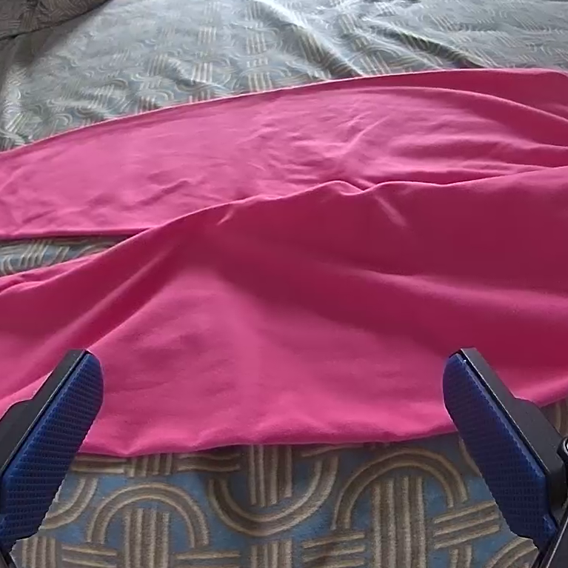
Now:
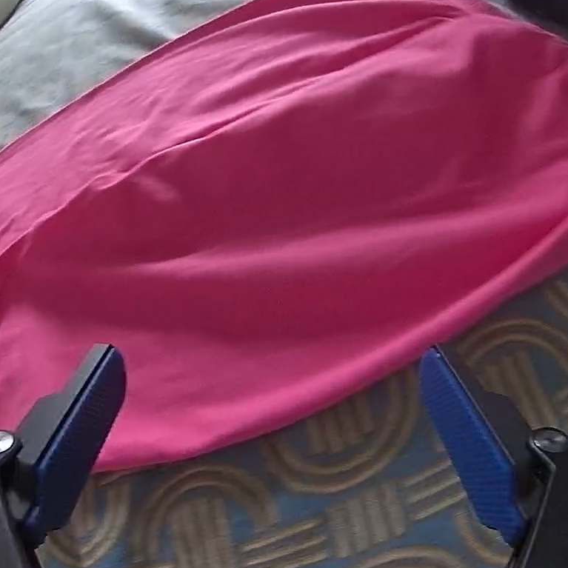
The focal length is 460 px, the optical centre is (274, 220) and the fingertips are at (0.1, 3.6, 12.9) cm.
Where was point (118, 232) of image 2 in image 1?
[346, 237]
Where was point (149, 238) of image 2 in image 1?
[377, 251]
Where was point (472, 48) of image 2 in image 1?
out of view
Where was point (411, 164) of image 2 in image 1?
out of view
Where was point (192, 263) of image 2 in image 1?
[409, 282]
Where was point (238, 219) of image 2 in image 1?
[454, 260]
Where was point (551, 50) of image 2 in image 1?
out of view
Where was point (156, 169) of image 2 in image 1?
[391, 196]
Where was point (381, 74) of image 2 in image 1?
out of view
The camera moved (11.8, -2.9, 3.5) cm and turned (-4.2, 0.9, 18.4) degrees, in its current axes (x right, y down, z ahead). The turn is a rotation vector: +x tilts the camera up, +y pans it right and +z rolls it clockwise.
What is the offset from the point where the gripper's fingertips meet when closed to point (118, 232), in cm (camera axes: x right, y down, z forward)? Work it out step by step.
In image 1: (346, 237)
Lens distortion: small
Corrected for the turn = (346, 237) rotated by (4.2, -0.9, -18.4) degrees = (335, 181)
Parallax in x = 335 − 118 = 217 px
Pixels from centre = 335 − 274 = 61 px
Depth = (focal length × move right − pixels from centre × move ahead) ÷ parallax = (460 × 11.8 − 61 × 3.5) ÷ 217 = (5428 − 213.5) ÷ 217 = 5214.5 ÷ 217 = 24.0 cm
Right of the camera ≈ -8.5 cm
Down from the camera ≈ 0.7 cm
From the fingertips = (right, down, depth) − fingertips = (-8.5, 0.7, 24.0) − (0.1, 3.6, 12.9) = (-8.6, -2.9, 11.1) cm
Between the fingers? no
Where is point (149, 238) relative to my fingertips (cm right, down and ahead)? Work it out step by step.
In image 1: (377, 251)
Lens distortion: small
Corrected for the turn = (377, 251) rotated by (4.2, -0.9, -18.4) degrees = (369, 185)
Parallax in x = 369 − 149 = 220 px
Pixels from centre = 369 − 274 = 95 px
Depth = (focal length × move right − pixels from centre × move ahead) ÷ parallax = (460 × 11.8 − 95 × 3.5) ÷ 220 = (5428 − 332.5) ÷ 220 = 5095.5 ÷ 220 = 23.2 cm
Right of the camera ≈ -6.5 cm
Down from the camera ≈ 0.9 cm
From the fingertips = (right, down, depth) − fingertips = (-6.5, 0.9, 23.2) − (0.1, 3.6, 12.9) = (-6.6, -2.7, 10.3) cm
Between the fingers? no
